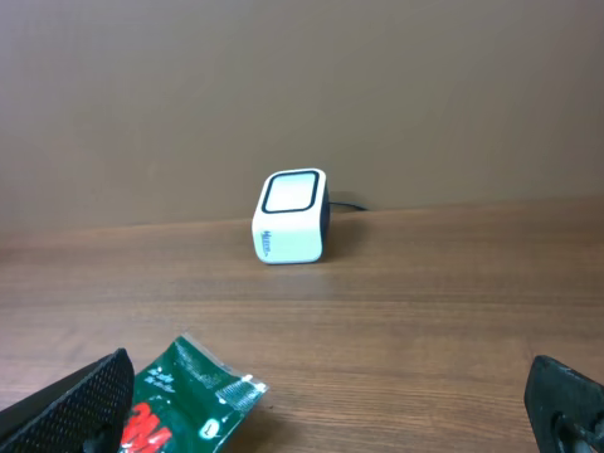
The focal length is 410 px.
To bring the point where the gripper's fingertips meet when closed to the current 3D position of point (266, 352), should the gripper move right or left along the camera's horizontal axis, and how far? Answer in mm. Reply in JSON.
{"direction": "left", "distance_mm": 40}

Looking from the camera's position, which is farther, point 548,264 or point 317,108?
point 317,108

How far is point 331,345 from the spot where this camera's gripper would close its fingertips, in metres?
0.299

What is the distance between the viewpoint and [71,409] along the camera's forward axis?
0.250 ft

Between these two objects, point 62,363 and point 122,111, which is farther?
point 122,111

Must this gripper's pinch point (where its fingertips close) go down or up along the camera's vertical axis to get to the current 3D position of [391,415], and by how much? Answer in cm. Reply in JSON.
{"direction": "down", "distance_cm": 10.7}

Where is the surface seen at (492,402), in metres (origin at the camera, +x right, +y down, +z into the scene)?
(0.142, 0.130, 0.293)

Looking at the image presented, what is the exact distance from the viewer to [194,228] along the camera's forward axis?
0.706m

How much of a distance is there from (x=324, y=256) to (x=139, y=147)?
0.377 m

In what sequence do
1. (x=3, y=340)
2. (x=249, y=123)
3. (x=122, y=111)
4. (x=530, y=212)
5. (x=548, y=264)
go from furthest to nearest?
(x=122, y=111) > (x=249, y=123) > (x=530, y=212) > (x=3, y=340) > (x=548, y=264)

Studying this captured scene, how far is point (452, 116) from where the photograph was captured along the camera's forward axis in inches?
21.61

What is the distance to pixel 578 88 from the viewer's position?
0.494 meters

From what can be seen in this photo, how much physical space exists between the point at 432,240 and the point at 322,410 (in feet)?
0.939

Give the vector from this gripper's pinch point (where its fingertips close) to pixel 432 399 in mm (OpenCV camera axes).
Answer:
(94, 98, 212)

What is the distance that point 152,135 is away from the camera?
2.224 feet

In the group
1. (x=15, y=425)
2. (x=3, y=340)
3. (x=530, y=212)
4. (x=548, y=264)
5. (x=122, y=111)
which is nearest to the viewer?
(x=15, y=425)

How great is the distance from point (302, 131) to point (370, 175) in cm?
12.2

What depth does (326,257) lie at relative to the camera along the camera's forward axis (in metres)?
0.534

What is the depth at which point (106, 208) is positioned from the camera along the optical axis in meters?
0.773

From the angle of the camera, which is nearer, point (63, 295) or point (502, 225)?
point (502, 225)

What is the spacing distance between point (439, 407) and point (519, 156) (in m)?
0.398

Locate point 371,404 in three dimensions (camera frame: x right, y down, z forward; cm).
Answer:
(5.5, 13.8, 31.3)

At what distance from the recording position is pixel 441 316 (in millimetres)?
389

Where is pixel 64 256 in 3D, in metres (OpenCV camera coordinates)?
(-0.391, 0.049, 0.700)

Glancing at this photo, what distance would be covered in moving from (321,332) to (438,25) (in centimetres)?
40.2

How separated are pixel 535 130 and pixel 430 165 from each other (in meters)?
0.145

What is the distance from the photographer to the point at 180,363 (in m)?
0.362
